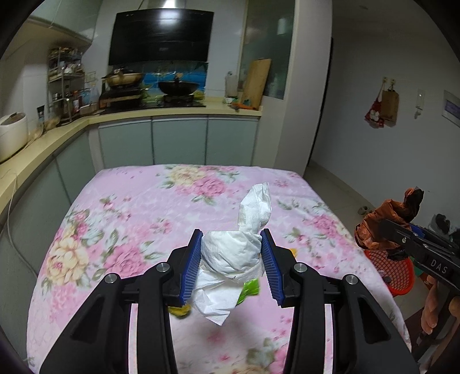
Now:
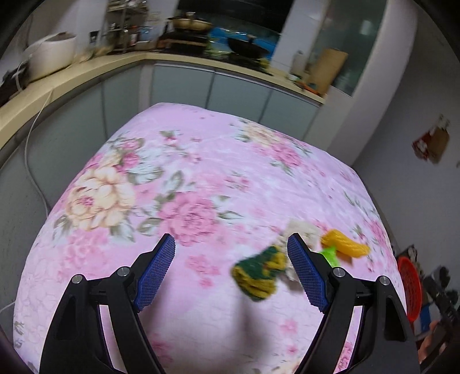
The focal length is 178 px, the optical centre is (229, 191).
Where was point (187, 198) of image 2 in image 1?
[122, 250]
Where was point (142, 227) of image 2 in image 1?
[95, 277]
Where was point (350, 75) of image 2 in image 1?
[278, 79]
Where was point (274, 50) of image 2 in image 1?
[205, 80]
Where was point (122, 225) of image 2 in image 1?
[83, 278]
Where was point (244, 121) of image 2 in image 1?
[170, 167]
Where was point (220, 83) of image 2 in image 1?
[159, 130]
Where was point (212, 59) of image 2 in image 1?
[147, 108]
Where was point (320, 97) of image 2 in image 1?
[257, 111]
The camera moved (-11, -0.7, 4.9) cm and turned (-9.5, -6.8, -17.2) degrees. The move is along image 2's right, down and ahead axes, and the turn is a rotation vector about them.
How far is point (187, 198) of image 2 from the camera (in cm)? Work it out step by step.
Same point in image 1: (122, 250)
Lens distortion: too large to triangulate
Depth ~ 23.0 cm
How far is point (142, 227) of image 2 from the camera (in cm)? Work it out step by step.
Same point in image 1: (95, 277)
Lens distortion: too large to triangulate
Depth ~ 18.4 cm
